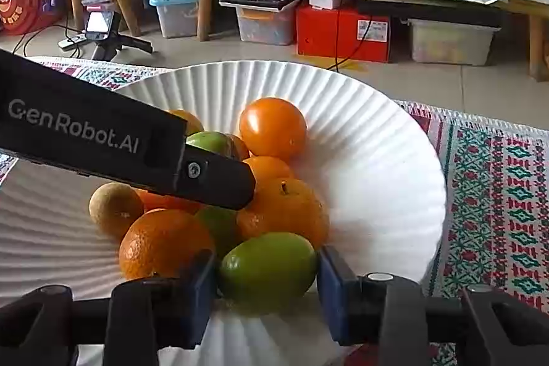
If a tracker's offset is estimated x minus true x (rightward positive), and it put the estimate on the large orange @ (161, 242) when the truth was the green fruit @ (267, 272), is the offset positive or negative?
negative
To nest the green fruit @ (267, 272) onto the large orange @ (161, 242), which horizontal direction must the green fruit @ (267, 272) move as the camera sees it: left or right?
left
